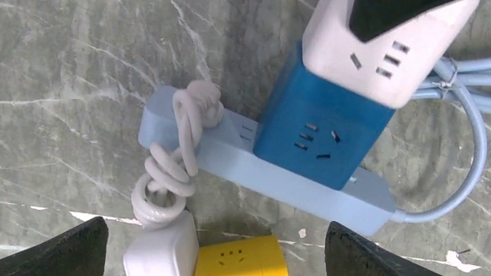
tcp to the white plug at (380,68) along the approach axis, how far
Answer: Approx. 6.3 centimeters.
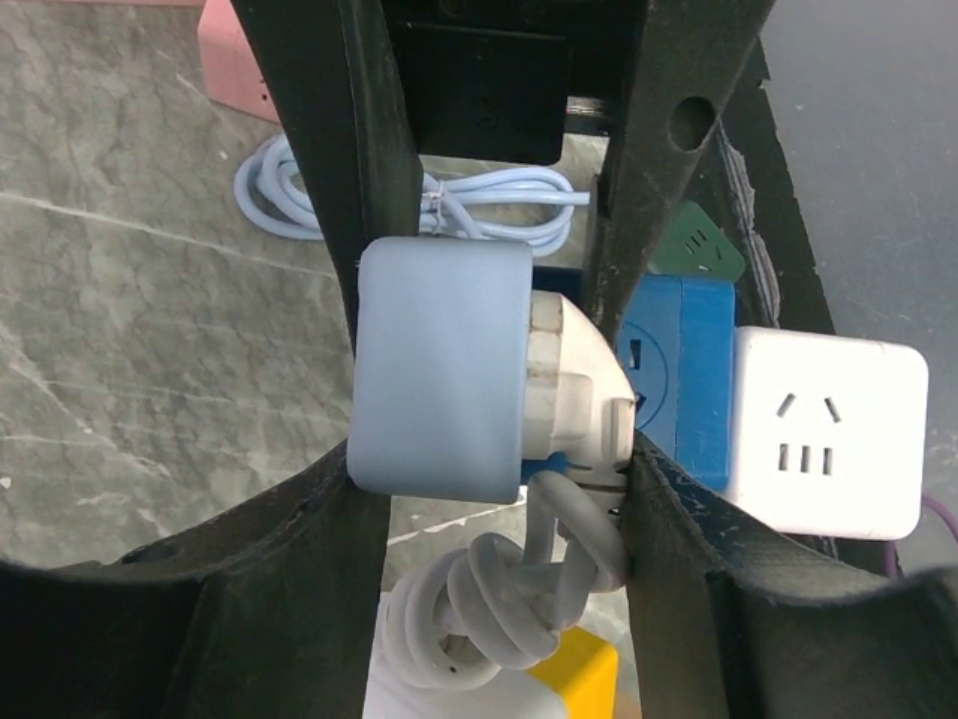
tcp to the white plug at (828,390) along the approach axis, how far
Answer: Approx. 2.8 centimeters.
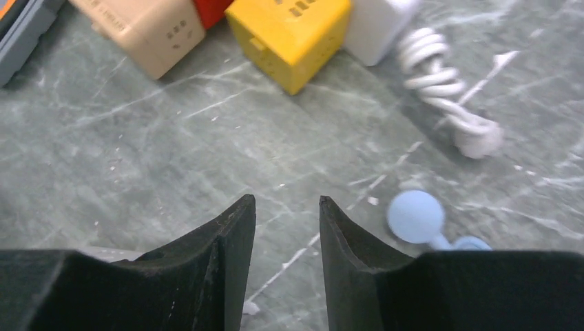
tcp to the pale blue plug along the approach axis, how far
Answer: Approx. 2.4 centimeters.
